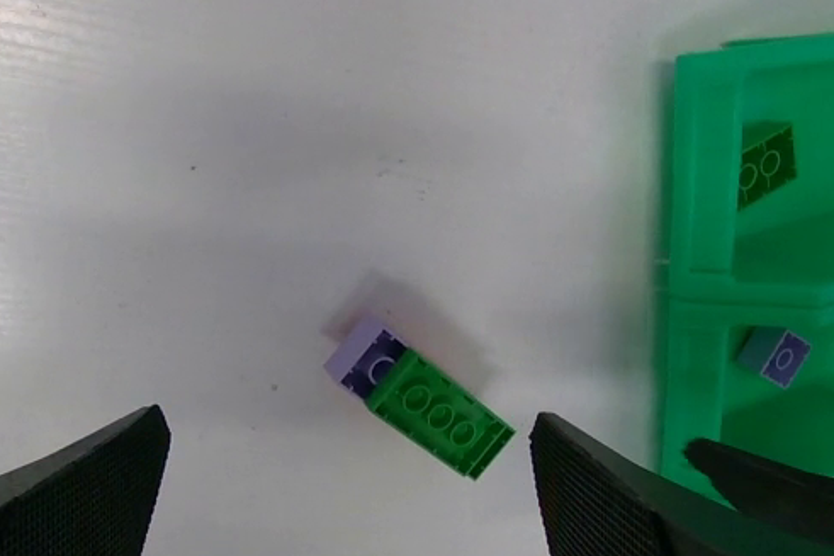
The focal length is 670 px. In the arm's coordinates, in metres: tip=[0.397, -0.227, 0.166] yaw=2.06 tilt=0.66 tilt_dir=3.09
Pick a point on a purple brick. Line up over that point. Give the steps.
Purple brick: at (780, 357)
Spot straight below the gripper: (227, 271)
Offset right in the image ≈ 0.325 m
Offset up in the image ≈ -0.072 m
Image right, in the arm's axes = (cos(yaw), sin(yaw)) = (cos(2.06), sin(2.06)) = (-0.470, 0.883)
Image up, in the arm's axes = (-sin(yaw), cos(yaw)) = (-0.883, -0.470)
Move = offset right × image right + offset up × image up = 0.325 × (-0.470, 0.883) + (-0.072) × (-0.883, -0.470) = (-0.089, 0.321) m
Goal = tip + move = (0.397, -0.227) + (-0.089, 0.321) = (0.308, 0.094) m
Distance to move = √((-0.089)² + 0.321²) = 0.333 m
Already lined up (within 0.02 m)? 0.333 ≥ 0.02, so no
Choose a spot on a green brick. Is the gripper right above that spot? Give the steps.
Green brick: at (763, 164)
Spot straight below the gripper: (227, 271)
Offset right in the image ≈ 0.278 m
Offset up in the image ≈ 0.043 m
Image right, in the arm's axes = (cos(yaw), sin(yaw)) = (cos(2.06), sin(2.06)) = (-0.470, 0.883)
Image up, in the arm's axes = (-sin(yaw), cos(yaw)) = (-0.883, -0.470)
Move = offset right × image right + offset up × image up = 0.278 × (-0.470, 0.883) + 0.043 × (-0.883, -0.470) = (-0.169, 0.225) m
Goal = tip + move = (0.397, -0.227) + (-0.169, 0.225) = (0.228, -0.002) m
Distance to move = √((-0.169)² + 0.225²) = 0.281 m
Lined up (within 0.02 m)? 0.281 ≥ 0.02, so no
